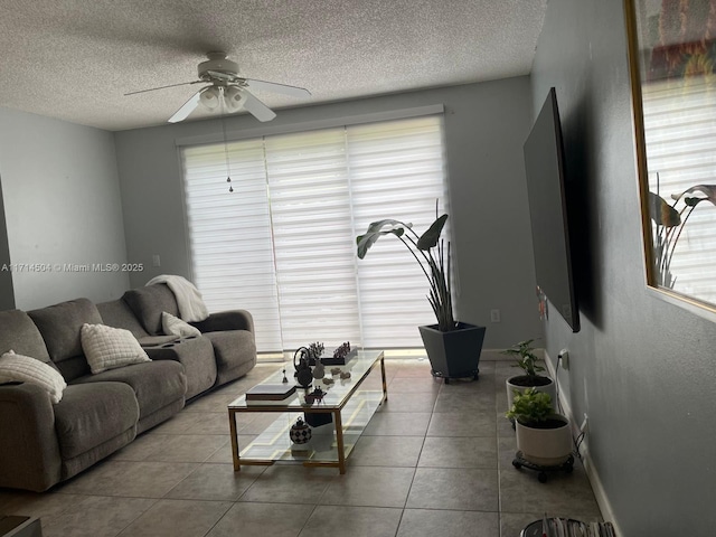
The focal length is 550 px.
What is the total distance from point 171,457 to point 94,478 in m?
0.41

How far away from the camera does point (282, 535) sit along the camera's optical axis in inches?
90.6

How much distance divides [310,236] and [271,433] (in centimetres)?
238

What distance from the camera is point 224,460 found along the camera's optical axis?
315 centimetres

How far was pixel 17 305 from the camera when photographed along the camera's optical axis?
14.9 feet

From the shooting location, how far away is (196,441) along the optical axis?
349 cm

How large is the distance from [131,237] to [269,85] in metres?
3.13

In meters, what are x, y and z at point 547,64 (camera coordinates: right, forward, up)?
(1.16, 3.39, 1.25)

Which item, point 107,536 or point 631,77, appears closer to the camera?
point 631,77

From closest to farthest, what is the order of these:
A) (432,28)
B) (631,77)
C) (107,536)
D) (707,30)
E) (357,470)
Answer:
(707,30)
(631,77)
(107,536)
(357,470)
(432,28)

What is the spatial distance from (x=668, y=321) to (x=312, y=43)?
297 centimetres

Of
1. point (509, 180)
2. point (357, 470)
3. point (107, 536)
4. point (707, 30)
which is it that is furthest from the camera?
point (509, 180)

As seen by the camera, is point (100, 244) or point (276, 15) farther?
point (100, 244)

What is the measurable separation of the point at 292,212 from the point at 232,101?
189 centimetres

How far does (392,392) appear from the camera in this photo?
4.26 metres

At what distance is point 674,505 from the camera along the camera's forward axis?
1.28 m

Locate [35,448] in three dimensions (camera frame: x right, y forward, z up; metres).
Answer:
(-1.63, 2.80, -0.91)

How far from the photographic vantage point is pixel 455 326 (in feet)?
15.0

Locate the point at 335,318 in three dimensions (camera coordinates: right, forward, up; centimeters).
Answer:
(-22, 542, -49)

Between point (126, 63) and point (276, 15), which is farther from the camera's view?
point (126, 63)

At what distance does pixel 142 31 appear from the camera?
318 cm

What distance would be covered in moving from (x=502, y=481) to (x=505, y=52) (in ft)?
9.99

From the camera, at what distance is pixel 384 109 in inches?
203
